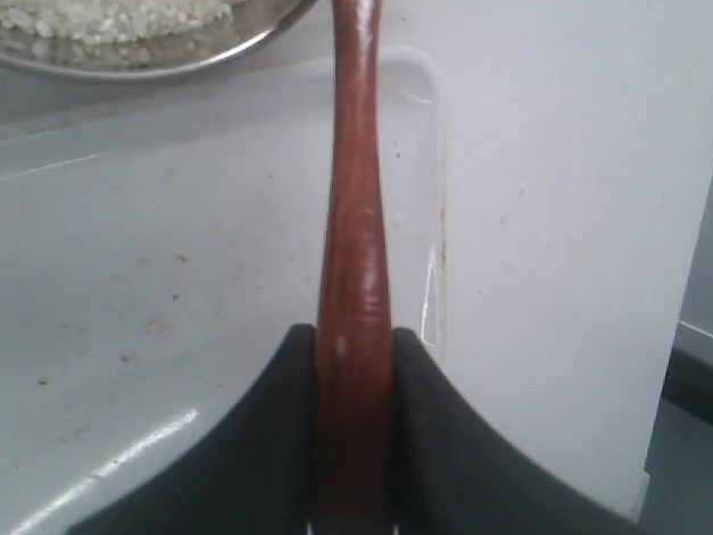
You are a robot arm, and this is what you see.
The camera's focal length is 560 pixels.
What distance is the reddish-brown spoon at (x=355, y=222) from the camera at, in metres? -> 0.097 metres
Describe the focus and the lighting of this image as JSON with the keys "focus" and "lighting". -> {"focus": "somewhat soft, with the gripper fingers at the bottom blurred", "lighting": "fairly even, with bright reflections on the tray's glossy surface"}
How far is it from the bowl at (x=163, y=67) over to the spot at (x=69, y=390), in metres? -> 0.129 metres
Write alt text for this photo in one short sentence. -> A gripper holds a reddish-brown utensil above a white tray, near a metal container of white grains.
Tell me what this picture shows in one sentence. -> Dark gripper fingers hold a long, glossy reddish-brown utensil over a white tray with scattered brown specks, with part of a shiny metal container of white, rice-like grains at the top left.
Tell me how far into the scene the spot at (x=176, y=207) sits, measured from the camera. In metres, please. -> 0.209 metres
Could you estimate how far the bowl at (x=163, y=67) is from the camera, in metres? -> 0.143 metres
